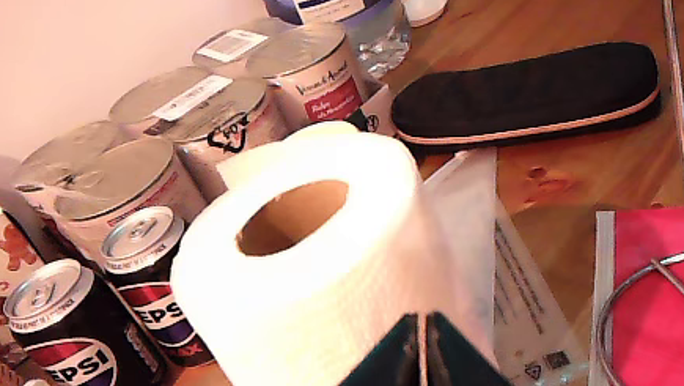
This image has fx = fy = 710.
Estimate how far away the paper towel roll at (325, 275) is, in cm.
25.6
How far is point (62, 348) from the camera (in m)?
0.473
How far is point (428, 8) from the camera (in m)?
0.926
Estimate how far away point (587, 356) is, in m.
0.434
